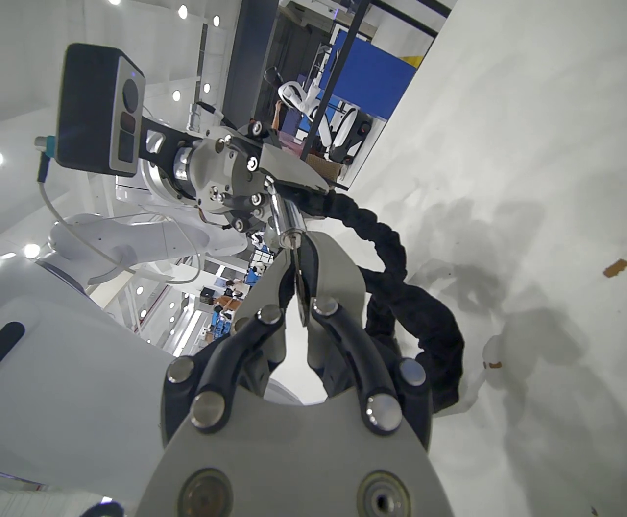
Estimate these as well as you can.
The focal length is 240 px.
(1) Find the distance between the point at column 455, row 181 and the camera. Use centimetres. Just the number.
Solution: 22.0
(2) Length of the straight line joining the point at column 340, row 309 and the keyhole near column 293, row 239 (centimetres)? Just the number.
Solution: 5.0
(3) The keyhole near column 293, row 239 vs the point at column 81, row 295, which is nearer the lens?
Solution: keyhole near column 293, row 239
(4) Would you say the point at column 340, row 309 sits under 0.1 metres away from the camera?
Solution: yep
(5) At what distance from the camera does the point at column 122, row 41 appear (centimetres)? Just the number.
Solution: 318.7
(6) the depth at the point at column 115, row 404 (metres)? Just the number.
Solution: 0.297
